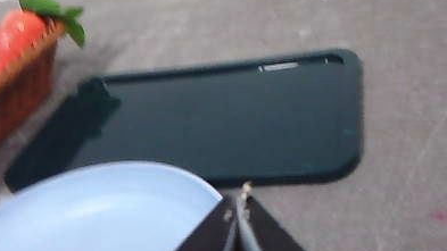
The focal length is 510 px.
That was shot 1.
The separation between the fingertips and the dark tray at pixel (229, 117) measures 28 cm.
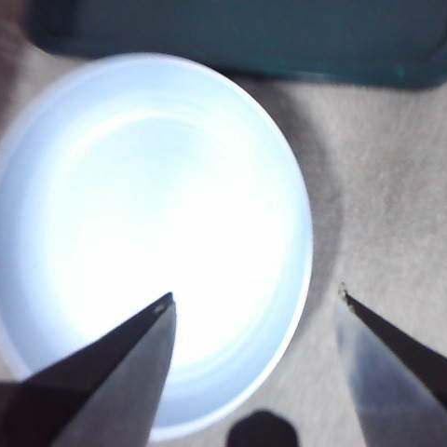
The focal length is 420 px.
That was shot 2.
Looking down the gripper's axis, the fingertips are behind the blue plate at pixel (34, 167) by 16 cm.
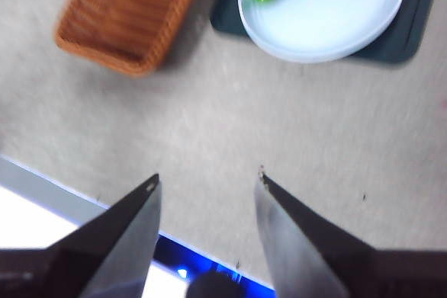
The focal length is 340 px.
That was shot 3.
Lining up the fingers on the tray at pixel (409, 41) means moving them 23 cm to the right and 1 cm up.
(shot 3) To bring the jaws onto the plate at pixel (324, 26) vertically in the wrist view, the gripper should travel 2 cm up.
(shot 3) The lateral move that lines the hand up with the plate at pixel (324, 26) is 15 cm to the right.
